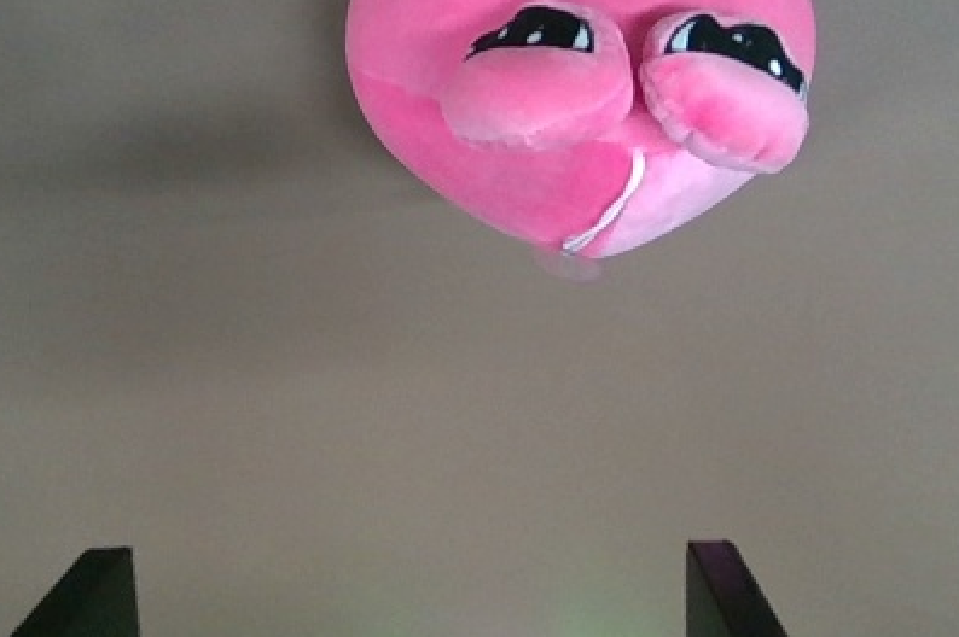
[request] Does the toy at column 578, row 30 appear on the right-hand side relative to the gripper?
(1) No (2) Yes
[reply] 2
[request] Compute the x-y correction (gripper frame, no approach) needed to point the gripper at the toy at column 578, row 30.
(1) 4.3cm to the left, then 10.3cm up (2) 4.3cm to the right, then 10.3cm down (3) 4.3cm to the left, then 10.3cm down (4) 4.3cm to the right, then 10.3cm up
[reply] 4
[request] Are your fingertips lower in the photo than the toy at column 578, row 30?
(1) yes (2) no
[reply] 1
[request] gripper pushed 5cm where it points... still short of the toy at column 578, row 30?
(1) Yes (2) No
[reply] 1
